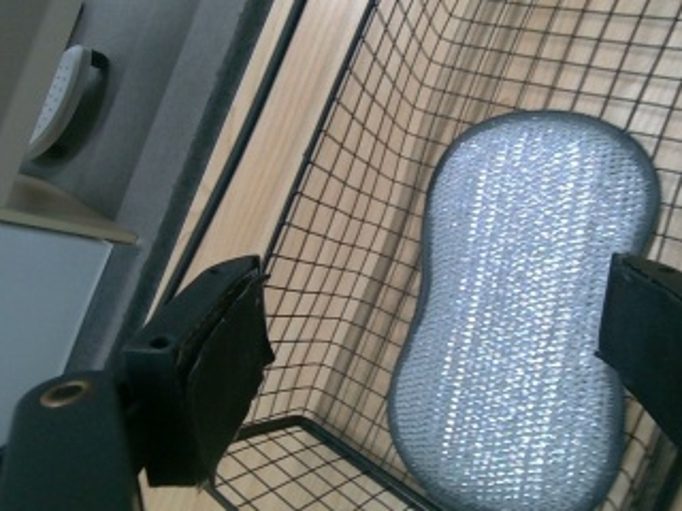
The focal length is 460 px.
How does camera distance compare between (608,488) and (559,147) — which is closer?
(608,488)

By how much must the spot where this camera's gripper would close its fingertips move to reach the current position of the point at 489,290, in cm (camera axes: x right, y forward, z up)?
(4.5, 8.6, -0.8)

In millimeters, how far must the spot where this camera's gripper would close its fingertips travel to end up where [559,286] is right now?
99

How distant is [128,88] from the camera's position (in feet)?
4.829

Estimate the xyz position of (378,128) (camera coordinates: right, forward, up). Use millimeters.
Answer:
(22, 268, 73)

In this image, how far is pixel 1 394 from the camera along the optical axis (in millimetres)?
1225

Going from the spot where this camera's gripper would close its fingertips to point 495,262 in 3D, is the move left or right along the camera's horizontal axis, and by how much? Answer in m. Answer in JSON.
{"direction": "right", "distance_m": 0.048}

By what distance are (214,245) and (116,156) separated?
1.298m

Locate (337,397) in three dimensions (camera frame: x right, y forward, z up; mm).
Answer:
(-1, 259, -79)

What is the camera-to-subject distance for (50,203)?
4.432ft

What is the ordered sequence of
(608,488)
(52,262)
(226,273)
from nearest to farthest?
1. (226,273)
2. (608,488)
3. (52,262)

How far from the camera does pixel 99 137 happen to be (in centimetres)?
152.4

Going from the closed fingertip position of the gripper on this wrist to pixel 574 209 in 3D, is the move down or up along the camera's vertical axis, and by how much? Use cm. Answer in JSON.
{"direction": "up", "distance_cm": 2.7}

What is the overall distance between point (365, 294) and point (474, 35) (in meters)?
0.153

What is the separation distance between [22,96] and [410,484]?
1.165m

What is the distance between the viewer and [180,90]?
133.3 centimetres

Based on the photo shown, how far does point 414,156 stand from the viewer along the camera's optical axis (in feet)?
0.829

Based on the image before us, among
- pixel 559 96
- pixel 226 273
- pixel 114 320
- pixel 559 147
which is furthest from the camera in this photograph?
pixel 114 320

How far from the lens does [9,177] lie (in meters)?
1.092

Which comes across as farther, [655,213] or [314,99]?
[314,99]

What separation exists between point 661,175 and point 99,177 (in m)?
1.581

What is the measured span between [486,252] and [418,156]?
0.076 m

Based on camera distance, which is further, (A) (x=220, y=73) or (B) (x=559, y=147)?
(A) (x=220, y=73)

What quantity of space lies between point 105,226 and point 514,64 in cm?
131.8

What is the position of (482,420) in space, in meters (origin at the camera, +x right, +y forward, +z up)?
(0.060, 0.191, -0.070)

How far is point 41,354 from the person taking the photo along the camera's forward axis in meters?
1.256

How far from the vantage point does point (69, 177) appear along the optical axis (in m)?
1.583
